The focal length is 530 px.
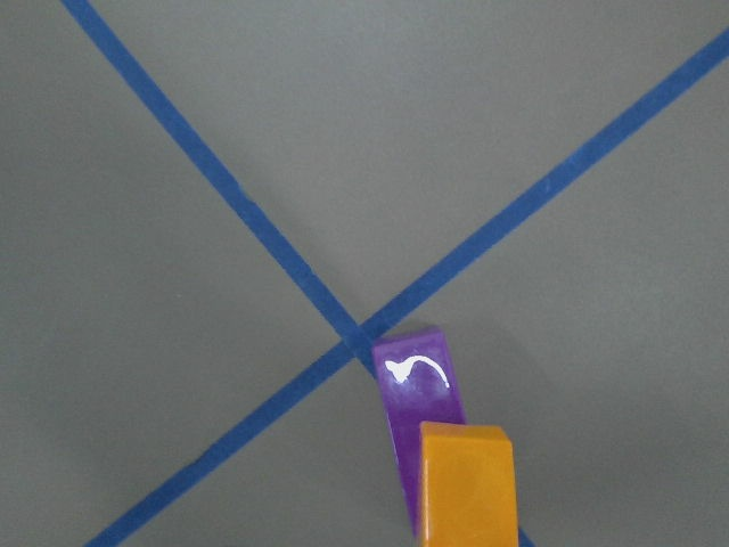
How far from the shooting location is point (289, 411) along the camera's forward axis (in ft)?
0.804

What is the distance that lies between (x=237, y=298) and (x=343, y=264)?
0.170 ft

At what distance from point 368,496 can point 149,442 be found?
0.349ft

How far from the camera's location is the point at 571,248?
23.4cm

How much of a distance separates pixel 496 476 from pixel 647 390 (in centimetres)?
10.1

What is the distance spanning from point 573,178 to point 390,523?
178 mm

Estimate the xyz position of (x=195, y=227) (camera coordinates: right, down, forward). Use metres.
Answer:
(-0.079, -0.021, 0.245)

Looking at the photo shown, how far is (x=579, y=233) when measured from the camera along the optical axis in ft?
0.767

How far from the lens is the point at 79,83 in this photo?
0.805ft

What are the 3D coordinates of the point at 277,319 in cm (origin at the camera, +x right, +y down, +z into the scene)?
(-4.1, 2.2, 24.4)

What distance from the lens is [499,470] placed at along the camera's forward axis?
0.177 m

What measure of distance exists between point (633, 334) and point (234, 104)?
20.8 centimetres

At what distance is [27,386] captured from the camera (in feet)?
0.829

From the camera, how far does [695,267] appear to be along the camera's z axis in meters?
0.231

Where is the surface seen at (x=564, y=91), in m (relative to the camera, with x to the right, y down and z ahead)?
(0.087, -0.079, 0.232)

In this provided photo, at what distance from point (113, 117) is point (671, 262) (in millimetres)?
261

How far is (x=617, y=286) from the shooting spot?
0.766ft

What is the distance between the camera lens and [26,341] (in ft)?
0.826
